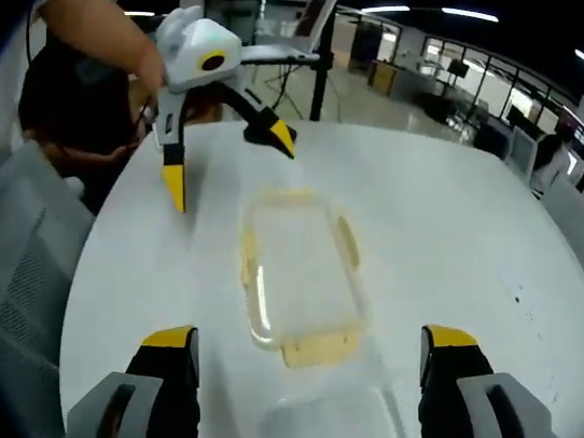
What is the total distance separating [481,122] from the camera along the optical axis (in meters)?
2.880

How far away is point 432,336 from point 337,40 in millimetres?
5858

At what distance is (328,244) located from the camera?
0.251m

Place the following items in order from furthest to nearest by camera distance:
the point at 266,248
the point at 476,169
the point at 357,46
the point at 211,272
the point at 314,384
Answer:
the point at 357,46, the point at 476,169, the point at 266,248, the point at 211,272, the point at 314,384

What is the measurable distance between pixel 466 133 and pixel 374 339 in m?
4.702

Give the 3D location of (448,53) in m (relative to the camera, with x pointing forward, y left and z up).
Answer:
(3.144, -3.379, 3.730)

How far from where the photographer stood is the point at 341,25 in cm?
377.2

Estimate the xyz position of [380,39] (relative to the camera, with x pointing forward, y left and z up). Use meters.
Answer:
(3.710, -1.924, 4.114)

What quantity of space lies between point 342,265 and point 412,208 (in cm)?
16.5

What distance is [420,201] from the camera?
1.081ft

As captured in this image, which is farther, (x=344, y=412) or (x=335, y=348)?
(x=335, y=348)

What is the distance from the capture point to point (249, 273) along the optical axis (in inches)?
8.48

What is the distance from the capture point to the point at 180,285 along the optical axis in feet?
0.650

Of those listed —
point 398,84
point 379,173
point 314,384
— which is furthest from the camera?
point 398,84

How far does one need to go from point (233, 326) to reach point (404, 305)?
16.8 centimetres

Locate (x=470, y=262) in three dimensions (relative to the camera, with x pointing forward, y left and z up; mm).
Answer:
(246, -250, -62)

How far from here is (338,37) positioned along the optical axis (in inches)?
156.85

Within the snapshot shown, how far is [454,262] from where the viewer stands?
0.244 meters

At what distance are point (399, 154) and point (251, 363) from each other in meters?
0.463

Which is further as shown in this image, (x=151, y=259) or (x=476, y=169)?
(x=476, y=169)

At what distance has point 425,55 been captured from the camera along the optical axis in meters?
3.501

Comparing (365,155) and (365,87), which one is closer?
(365,155)
